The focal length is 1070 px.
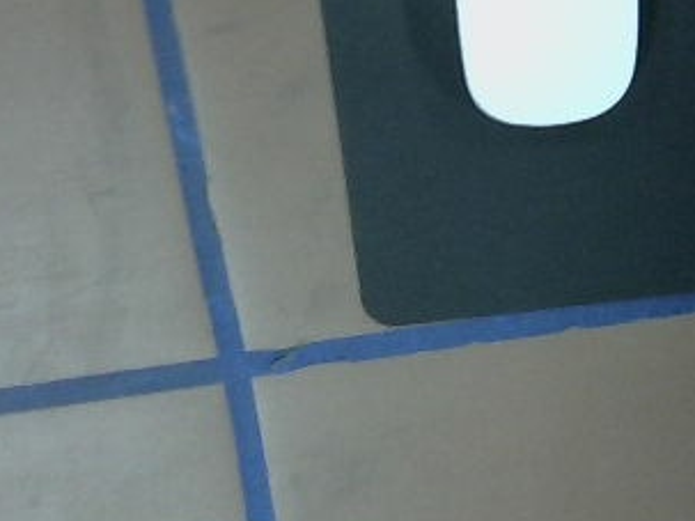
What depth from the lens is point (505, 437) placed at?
1.280 ft

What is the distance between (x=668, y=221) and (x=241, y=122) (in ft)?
0.495

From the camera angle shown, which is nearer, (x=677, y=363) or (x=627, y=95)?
(x=627, y=95)

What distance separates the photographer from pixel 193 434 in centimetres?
39.7

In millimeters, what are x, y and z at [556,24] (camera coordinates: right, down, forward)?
(68, -77, 339)

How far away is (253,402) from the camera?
392mm

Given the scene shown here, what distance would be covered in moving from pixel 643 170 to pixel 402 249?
3.45 inches

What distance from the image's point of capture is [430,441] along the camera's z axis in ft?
1.288

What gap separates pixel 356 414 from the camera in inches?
15.39

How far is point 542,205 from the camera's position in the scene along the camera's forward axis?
1.194 feet

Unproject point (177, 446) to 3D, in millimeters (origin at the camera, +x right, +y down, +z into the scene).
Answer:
(-60, 66, 398)

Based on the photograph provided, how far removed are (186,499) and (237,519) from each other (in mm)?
20

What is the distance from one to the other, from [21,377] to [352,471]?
12.2cm

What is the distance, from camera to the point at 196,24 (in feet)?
1.171

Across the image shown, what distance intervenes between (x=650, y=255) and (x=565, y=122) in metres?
0.057

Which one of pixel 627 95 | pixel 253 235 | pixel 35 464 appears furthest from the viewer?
pixel 35 464

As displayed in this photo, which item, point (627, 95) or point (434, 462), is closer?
point (627, 95)

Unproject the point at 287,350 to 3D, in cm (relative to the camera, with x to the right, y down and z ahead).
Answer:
(-2.1, 3.1, 38.6)

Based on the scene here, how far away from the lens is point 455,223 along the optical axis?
36.8cm

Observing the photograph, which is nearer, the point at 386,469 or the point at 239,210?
the point at 239,210

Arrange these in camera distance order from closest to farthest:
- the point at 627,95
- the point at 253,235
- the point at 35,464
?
the point at 627,95
the point at 253,235
the point at 35,464

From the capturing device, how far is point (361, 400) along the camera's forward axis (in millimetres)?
390

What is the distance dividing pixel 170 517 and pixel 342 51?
0.182 metres
